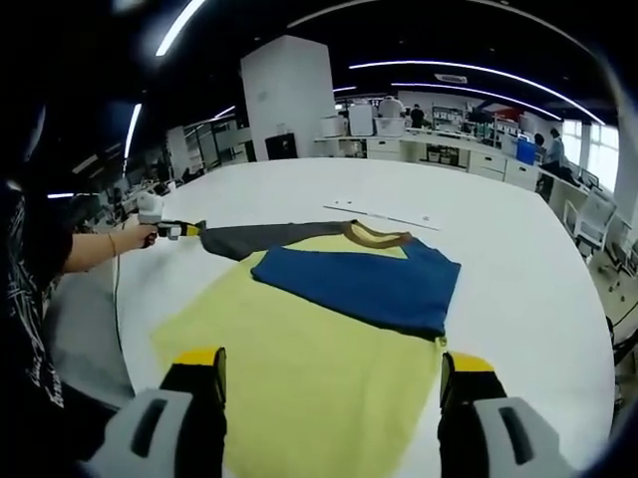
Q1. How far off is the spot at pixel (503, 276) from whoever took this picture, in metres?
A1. 0.261 m.

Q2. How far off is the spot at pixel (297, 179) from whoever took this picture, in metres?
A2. 0.809 m.

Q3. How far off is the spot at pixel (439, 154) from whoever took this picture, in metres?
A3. 3.564 m.

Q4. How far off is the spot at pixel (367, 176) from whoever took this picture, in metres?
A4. 0.737 m.

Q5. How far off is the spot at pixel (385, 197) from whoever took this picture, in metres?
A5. 0.551 m.

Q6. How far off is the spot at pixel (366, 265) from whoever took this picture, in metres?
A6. 0.321 m.

